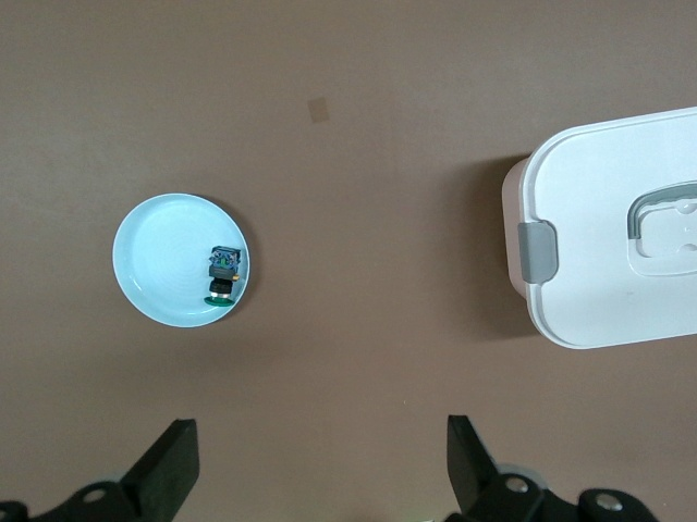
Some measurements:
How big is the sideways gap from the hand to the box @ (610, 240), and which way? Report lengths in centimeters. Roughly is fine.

right: 28

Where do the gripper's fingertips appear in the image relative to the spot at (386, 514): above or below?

above

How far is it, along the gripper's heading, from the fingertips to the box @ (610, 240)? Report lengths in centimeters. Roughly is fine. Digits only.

27

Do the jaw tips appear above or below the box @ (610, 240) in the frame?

below

